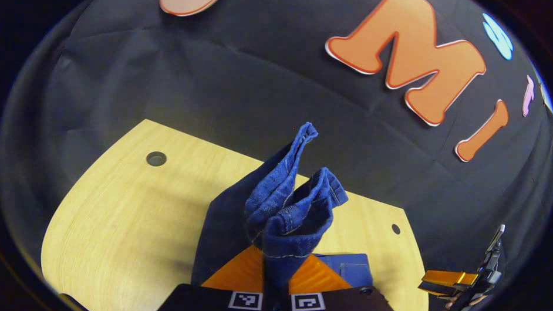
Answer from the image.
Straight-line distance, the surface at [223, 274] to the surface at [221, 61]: 41.6cm.
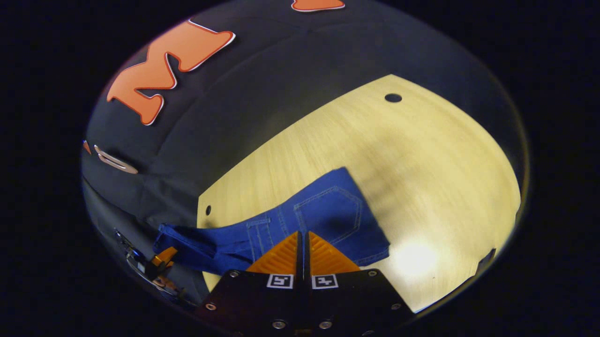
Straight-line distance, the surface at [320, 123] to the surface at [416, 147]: 28.7cm.
